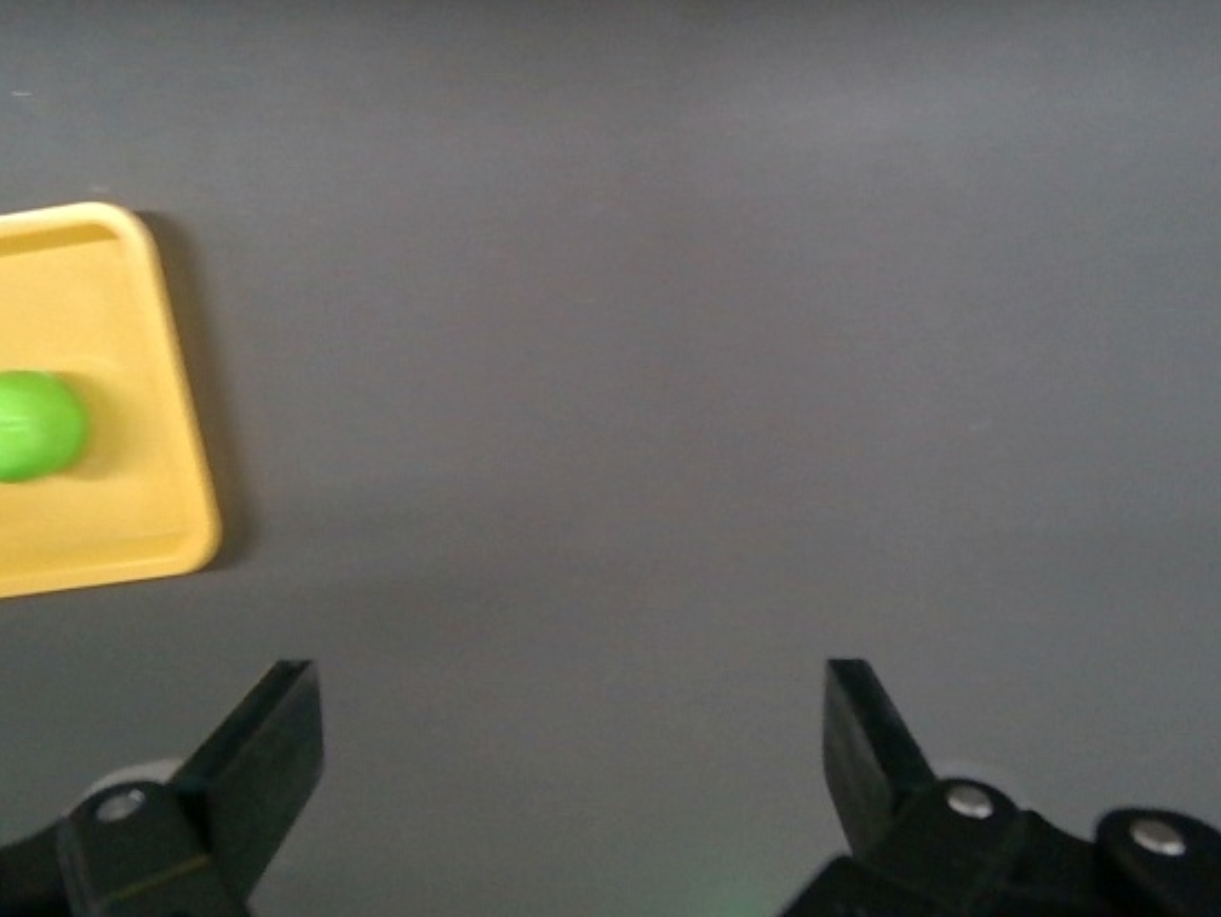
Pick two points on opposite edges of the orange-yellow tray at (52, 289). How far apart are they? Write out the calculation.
Actual size ≈ 26.7 cm
Opposite edges: (10, 215), (60, 587)
Apparent size = √((60 − 10)² + (587 − 215)²) = 375 px
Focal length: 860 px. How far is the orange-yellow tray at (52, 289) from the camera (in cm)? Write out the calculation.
Depth = focal length × actual size / apparent size = 860 × 26.7 / 375 = 61.2 cm
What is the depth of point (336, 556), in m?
0.63
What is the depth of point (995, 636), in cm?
63.2
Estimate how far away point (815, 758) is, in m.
0.65
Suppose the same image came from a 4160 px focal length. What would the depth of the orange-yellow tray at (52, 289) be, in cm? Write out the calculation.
Depth = focal length × actual size / apparent size = 4160 × 26.7 / 375 = 296.2 cm
